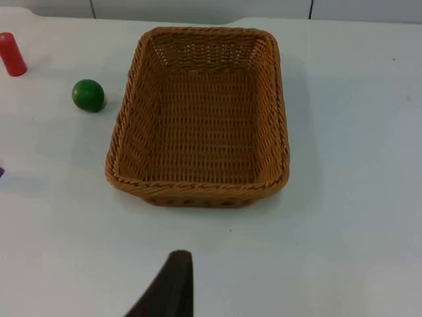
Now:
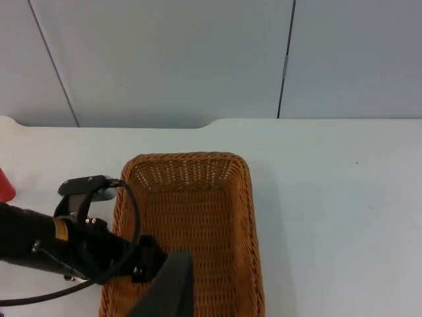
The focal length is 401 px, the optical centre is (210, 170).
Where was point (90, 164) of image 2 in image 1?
[105, 49]
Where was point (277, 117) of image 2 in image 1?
[309, 18]
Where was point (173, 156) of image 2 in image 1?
[194, 29]
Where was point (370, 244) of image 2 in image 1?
[407, 128]
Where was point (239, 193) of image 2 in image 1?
[264, 68]
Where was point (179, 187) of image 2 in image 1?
[199, 68]
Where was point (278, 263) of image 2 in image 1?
[304, 140]
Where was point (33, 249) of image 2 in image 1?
moved
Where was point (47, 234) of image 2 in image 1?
moved
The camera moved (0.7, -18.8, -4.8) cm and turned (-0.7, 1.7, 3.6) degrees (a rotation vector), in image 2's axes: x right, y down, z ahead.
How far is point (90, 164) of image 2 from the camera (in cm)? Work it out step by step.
Same point in image 1: (105, 49)
Lens distortion: small
With the camera's turn undone = (105, 49) rotated by (0.7, -1.7, -3.6) degrees = (84, 50)
Shift in y = 50 - 164 = -114 px
Pixels from centre = 50 - 170 = -120 px
Depth = (focal length · move down - pixels from centre · move ahead) / shift = (401 · (-18.8) - (-120) · (-4.8)) / (-114) = (-7538.8 - 576) / (-114) = -8114.8 / (-114) = 71.2 cm
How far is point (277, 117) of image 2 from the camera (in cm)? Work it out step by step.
Same point in image 1: (309, 18)
Lens distortion: small
With the camera's turn undone = (309, 18) rotated by (0.7, -1.7, -3.6) degrees = (287, 8)
Shift in y = 8 - 117 = -109 px
Pixels from centre = 8 - 170 = -162 px
Depth = (focal length · move down - pixels from centre · move ahead) / shift = (401 · (-18.8) - (-162) · (-4.8)) / (-109) = (-7538.8 - 777.6) / (-109) = -8316.4 / (-109) = 76.3 cm
